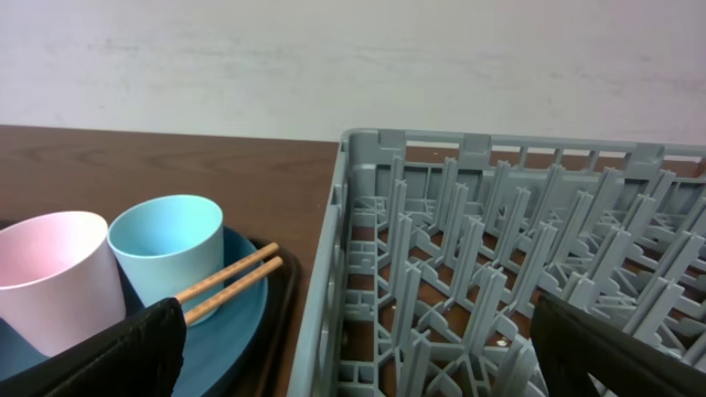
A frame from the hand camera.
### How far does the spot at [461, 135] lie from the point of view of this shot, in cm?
Estimated at 39.3 centimetres.

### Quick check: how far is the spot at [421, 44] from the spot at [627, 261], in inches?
Roughly 14.9 inches.

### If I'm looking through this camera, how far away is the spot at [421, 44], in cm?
That's 52.7 centimetres.

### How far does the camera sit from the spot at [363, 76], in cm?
It's about 55.7 centimetres away.

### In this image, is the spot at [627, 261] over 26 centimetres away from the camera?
Yes

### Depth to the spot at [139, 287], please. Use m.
0.243 metres or so.

